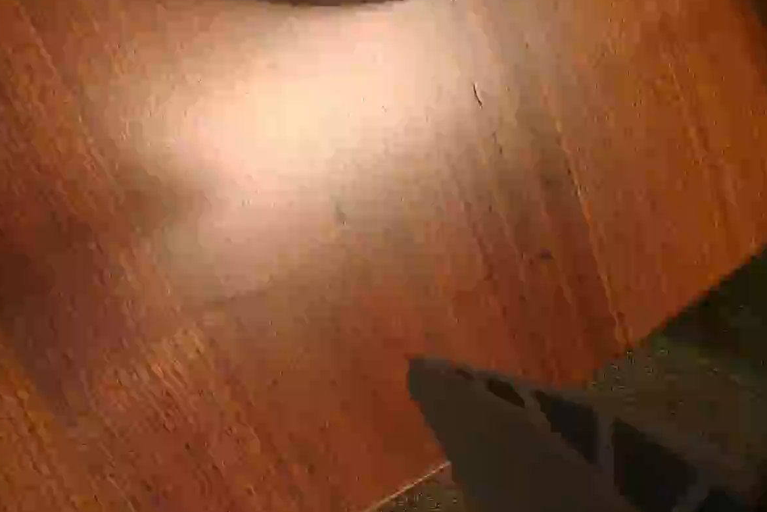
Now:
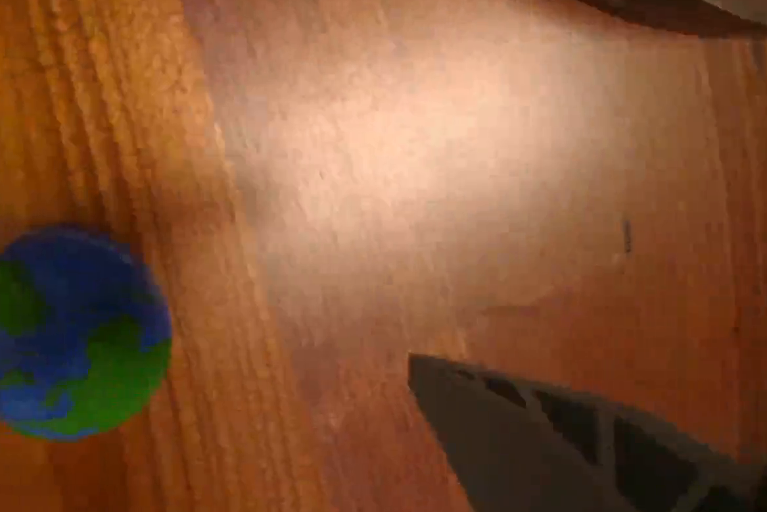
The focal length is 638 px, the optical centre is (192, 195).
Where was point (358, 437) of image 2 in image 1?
[118, 442]
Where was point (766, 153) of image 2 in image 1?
[482, 100]
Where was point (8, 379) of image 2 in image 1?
out of view
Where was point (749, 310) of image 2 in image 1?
[500, 255]
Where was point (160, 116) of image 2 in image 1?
out of view
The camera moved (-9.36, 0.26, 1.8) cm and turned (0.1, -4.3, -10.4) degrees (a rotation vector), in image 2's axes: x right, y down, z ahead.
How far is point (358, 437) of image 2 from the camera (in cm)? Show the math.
Match in image 1: (118, 442)
Lens distortion: small
Corrected for the turn = (118, 442) rotated by (-0.1, 4.3, 10.4) degrees = (123, 428)
Parallax in x = 123 - 358 = -235 px
Pixels from centre = 123 - 192 = -69 px
Depth = (focal length × move right - pixels from centre × move ahead) / parallax = (638 × (-9.36) - (-69) × 1.8) / (-235) = (-5971.68 - (-124.2)) / (-235) = -5847.48 / (-235) = 24.9 cm
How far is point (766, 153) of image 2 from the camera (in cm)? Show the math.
Match in image 1: (482, 100)
Lens distortion: too large to triangulate
Depth ≈ 23.2 cm
